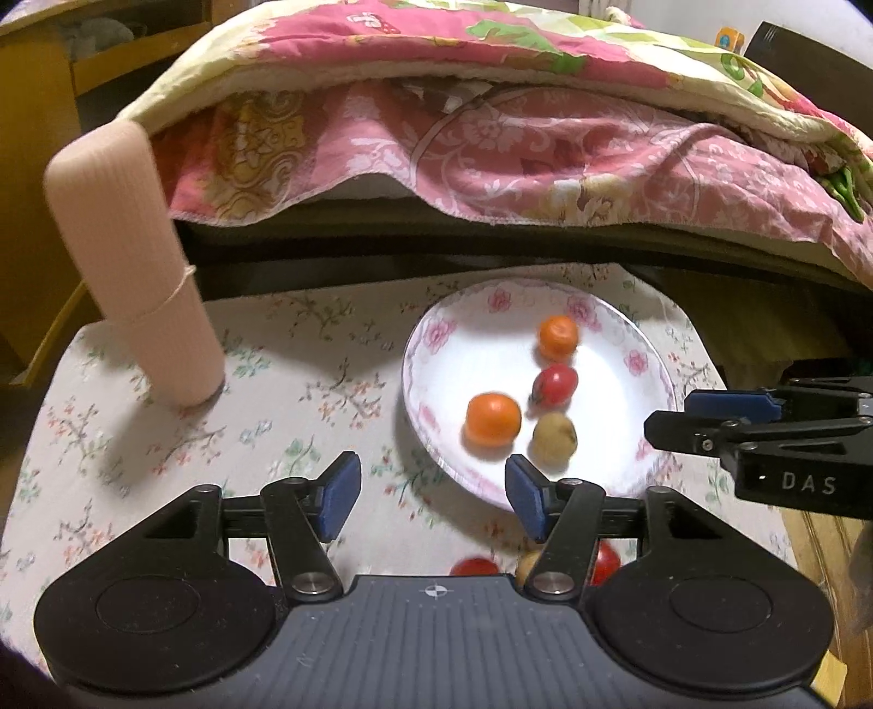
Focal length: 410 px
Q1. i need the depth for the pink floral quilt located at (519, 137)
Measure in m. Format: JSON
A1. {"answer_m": 0.230}

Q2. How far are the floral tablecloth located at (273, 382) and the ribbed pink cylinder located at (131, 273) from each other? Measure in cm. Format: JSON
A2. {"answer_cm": 12.9}

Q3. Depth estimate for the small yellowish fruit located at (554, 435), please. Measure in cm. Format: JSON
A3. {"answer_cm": 22.1}

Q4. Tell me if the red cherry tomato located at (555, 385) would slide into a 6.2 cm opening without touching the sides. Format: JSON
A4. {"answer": true}

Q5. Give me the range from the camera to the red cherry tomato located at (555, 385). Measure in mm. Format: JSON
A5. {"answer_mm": 244}

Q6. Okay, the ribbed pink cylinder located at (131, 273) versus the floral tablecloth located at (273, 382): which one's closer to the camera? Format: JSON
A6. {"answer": "ribbed pink cylinder"}

